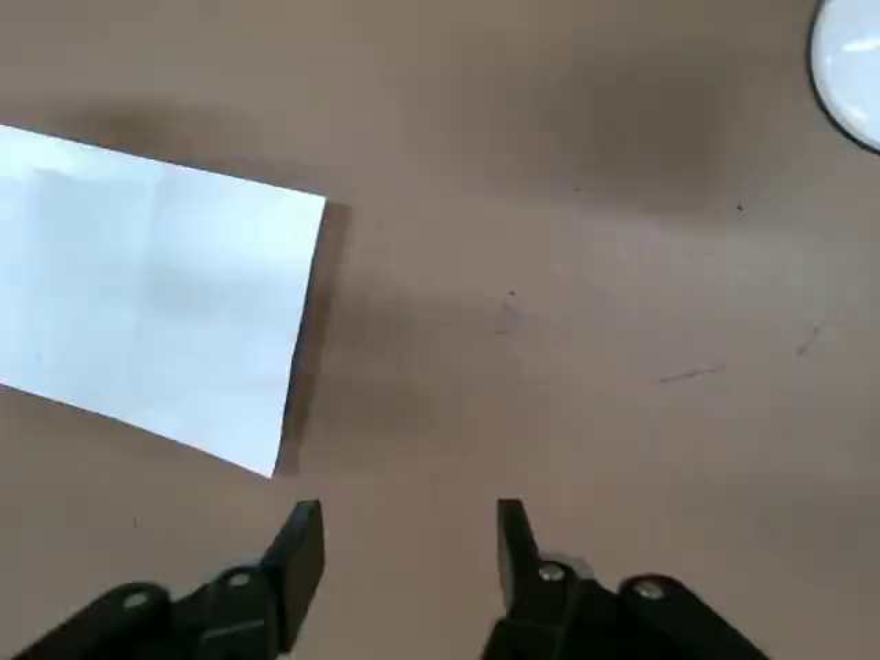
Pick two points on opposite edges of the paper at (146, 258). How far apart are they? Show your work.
Physical span ~ 20.7 cm
Endpoints: (112, 416), (168, 164)
Span in pixels = sqrt((168 - 112)**2 + (416 - 164)**2) = 258 px
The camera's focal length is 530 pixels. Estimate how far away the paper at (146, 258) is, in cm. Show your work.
Depth = focal length * physical span / span in pixels = 530 * 20.7 / 258 = 42.5 cm
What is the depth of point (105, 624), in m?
0.092
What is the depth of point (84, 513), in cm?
44.2
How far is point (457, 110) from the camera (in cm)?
36.3
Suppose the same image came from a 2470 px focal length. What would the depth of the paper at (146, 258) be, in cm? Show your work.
Depth = focal length * physical span / span in pixels = 2470 * 20.7 / 258 = 198.2 cm
